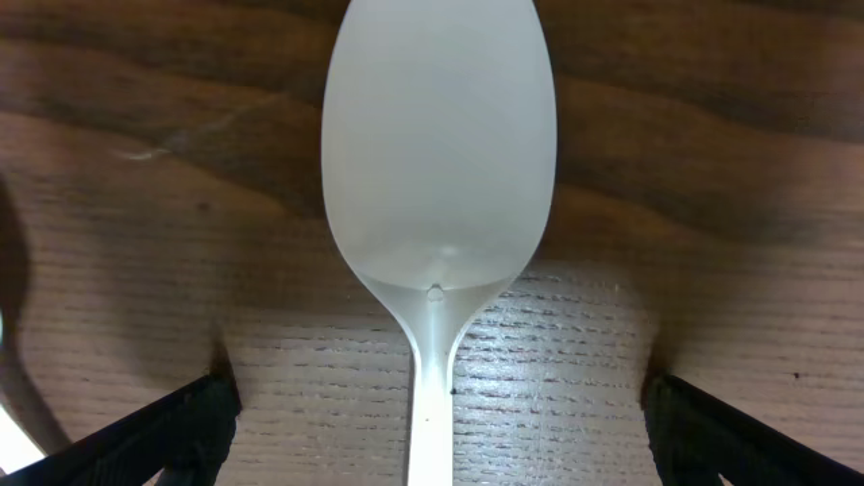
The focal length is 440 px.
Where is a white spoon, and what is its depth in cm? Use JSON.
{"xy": [439, 135], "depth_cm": 6.8}
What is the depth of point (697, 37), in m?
0.066
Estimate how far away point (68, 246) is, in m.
0.080
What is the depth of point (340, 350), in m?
0.091
